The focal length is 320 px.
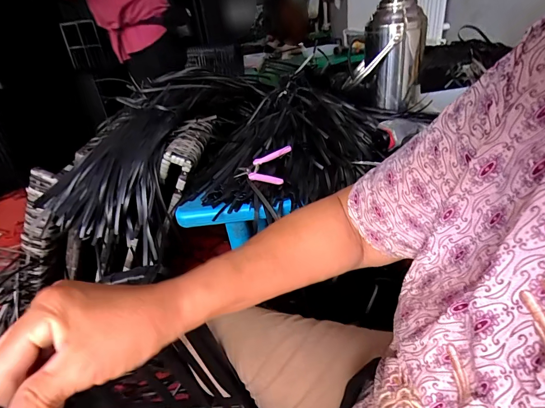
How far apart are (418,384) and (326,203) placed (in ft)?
0.617

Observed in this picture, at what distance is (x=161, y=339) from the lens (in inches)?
8.80

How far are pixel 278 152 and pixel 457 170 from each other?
1.930ft

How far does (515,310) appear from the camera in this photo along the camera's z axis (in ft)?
0.568

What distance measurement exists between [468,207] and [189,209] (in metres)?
0.590

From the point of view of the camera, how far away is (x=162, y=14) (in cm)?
130.4

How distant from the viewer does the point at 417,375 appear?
0.742 ft

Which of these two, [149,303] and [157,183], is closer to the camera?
[149,303]

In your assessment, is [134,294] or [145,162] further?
[145,162]

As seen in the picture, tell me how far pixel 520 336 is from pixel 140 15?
1.488 meters

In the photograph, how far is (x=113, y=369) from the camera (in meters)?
0.204

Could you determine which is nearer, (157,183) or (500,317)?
(500,317)

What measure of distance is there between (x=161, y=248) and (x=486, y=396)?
0.740 metres

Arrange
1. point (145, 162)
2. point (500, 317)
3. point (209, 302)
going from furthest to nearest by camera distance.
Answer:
point (145, 162) → point (209, 302) → point (500, 317)

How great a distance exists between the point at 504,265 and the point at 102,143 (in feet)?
2.779

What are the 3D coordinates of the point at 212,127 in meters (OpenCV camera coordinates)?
(-0.169, -0.215, 0.913)

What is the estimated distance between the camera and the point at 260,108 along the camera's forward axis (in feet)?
3.185

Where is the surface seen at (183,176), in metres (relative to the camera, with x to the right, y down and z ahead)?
(-0.200, -0.061, 0.726)

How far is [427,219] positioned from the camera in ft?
0.905

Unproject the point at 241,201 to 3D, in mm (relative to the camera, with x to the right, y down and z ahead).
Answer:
(-65, -6, 688)

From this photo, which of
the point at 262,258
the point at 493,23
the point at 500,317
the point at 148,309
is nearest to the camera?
the point at 500,317

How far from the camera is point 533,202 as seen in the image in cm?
16.8

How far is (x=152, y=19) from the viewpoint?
1281 millimetres
